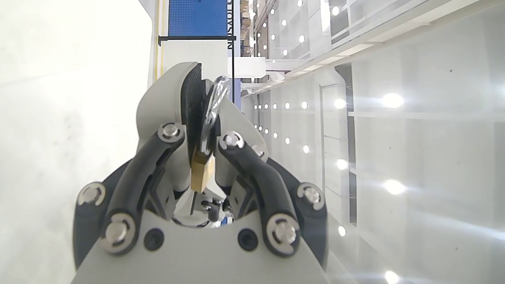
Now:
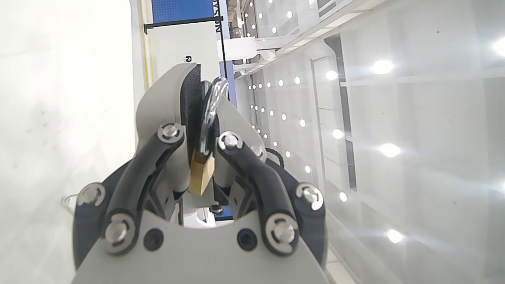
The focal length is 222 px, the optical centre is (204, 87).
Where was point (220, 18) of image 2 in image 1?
[233, 37]
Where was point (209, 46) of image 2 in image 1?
[219, 62]
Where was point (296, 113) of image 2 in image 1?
[300, 138]
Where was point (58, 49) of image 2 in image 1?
[88, 69]
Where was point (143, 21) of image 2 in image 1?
[158, 33]
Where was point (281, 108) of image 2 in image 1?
[285, 131]
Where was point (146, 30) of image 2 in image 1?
[160, 42]
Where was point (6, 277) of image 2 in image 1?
[20, 277]
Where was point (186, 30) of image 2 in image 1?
[198, 45]
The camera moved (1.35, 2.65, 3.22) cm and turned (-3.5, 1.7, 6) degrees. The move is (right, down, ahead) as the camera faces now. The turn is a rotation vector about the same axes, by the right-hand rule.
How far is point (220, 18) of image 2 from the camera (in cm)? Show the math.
Same point in image 1: (233, 37)
Lens distortion: small
Corrected for the turn = (233, 37) rotated by (3.5, -1.7, -6) degrees = (221, 20)
Shift in y = 20 - 18 = 2 px, too small to triangulate
Estimated depth ≈ 317.0 cm
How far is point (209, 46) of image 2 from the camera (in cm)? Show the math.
Same point in image 1: (219, 62)
Lens distortion: small
Corrected for the turn = (219, 62) rotated by (3.5, -1.7, -6) degrees = (209, 47)
Shift in y = 47 - 46 = 1 px, too small to triangulate
Estimated depth ≈ 320.7 cm
